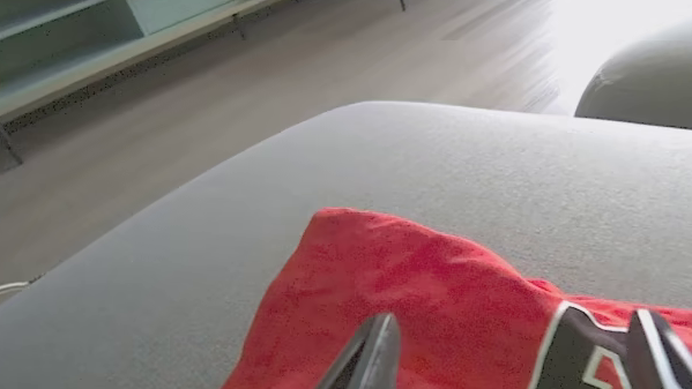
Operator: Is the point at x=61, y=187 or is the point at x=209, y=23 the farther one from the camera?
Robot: the point at x=209, y=23
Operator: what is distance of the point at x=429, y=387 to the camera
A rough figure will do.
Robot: 0.21 m
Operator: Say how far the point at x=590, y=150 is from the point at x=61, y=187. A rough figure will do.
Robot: 1.73 m
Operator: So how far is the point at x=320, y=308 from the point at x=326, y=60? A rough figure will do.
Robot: 2.00 m
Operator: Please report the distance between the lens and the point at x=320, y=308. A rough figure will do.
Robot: 0.27 m
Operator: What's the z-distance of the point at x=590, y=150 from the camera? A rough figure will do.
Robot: 0.39 m
